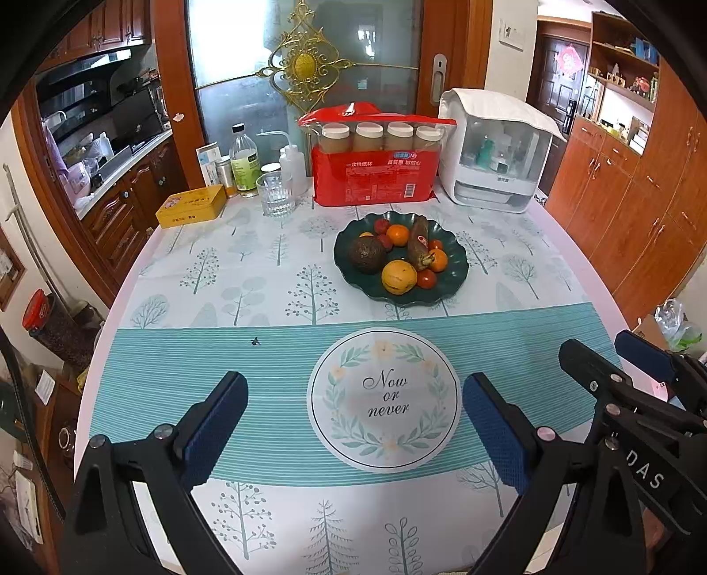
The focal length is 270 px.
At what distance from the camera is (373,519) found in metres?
0.234

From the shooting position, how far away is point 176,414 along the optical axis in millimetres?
302

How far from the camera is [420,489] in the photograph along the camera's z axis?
25.5 cm

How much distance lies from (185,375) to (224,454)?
0.446 feet

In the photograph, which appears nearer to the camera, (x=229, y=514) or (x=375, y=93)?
(x=229, y=514)

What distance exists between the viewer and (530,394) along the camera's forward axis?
322 mm

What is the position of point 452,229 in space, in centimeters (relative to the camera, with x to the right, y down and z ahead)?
(22.3, -15.6, 56.0)

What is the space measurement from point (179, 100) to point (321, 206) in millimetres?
522

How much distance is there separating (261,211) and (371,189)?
26.5 centimetres

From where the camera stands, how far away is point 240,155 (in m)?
0.568

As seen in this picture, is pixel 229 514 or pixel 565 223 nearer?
pixel 229 514

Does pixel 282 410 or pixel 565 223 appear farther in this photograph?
pixel 565 223

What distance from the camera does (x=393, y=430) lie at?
306mm

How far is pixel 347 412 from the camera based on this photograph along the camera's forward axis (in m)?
0.322

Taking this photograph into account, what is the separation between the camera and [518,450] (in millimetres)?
62

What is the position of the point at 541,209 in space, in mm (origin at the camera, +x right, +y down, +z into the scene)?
(588, -279, 657)

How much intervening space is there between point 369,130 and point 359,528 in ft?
2.104

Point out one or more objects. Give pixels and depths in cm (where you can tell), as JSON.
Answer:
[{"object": "white cabinet", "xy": [497, 155], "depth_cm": 51.5}, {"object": "drinking glass", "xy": [275, 193]}, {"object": "small tomato", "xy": [427, 279], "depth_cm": 42.9}, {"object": "desk", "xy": [199, 274], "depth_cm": 47.0}, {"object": "yellow tin", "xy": [192, 207], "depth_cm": 55.8}, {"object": "dark avocado", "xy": [366, 255], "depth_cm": 42.5}]
